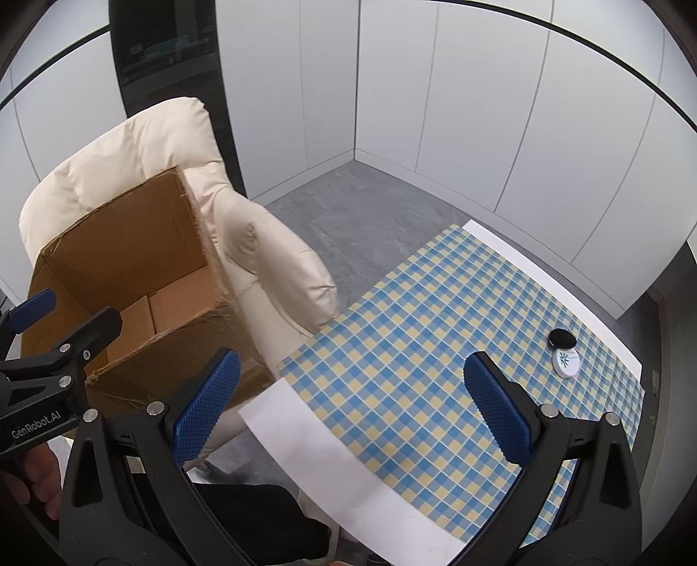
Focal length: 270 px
How far is pixel x=408, y=365 away from pixel x=509, y=423 (cm)? Round it.
27
I want to know how far pixel x=279, y=69 is from the camera. Measure in cm. Round it.
84
At what distance from the camera does pixel x=412, y=464 appear (cm)? Round it.
25
Roughly how far is pixel x=412, y=464 from pixel x=189, y=231 in the actual scene (cm)? Round it.
47
What distance is pixel x=189, y=231 from the camera at (cm)? Round it.
39
What depth would a depth sensor at the camera report for pixel x=326, y=380 (cm)? Round it.
31
Estimate the real-world distance between pixel x=327, y=94 and pixel x=279, y=69. Measure in cm. Round it.
33
